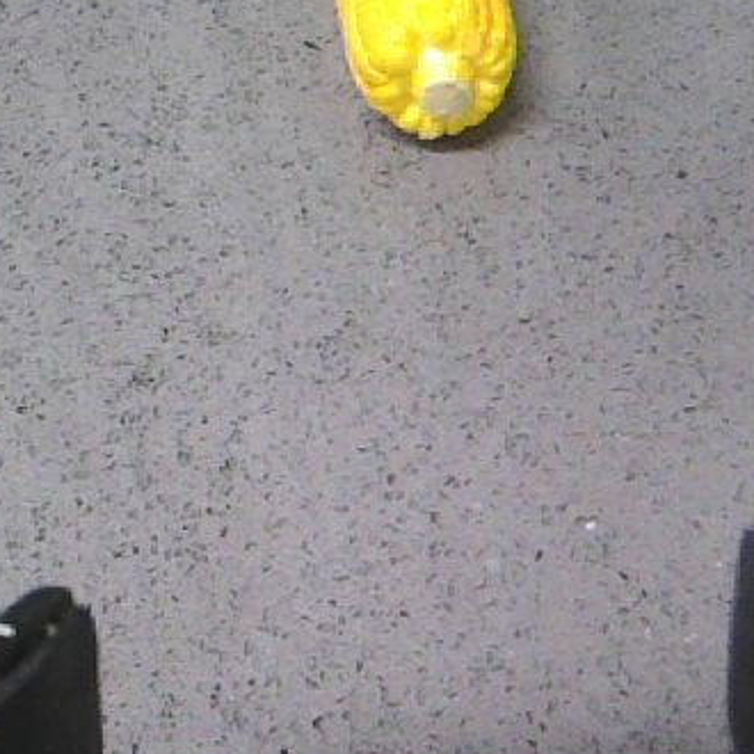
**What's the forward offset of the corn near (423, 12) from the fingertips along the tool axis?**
approx. 23.2 centimetres

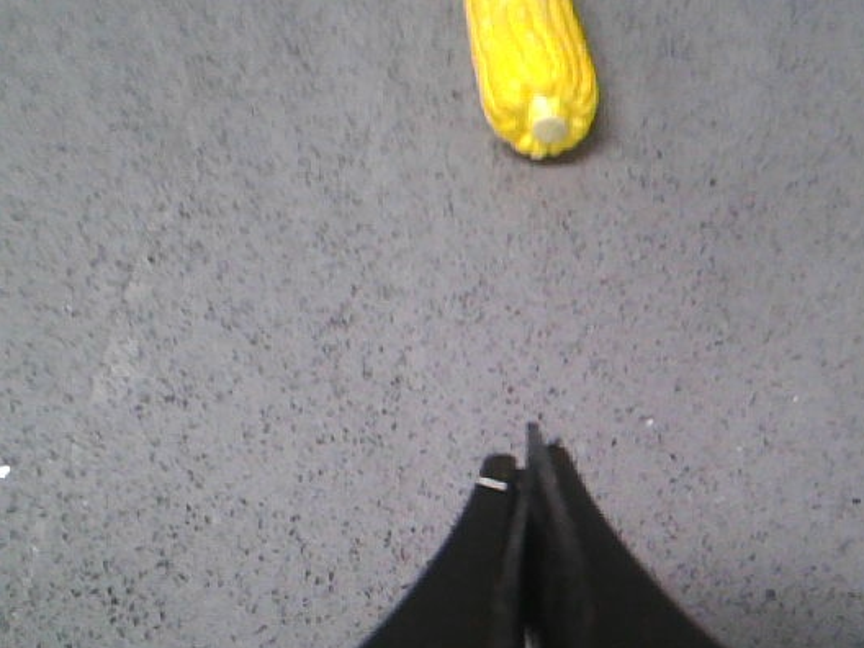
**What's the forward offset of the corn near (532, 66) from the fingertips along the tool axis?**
approx. 24.3 centimetres

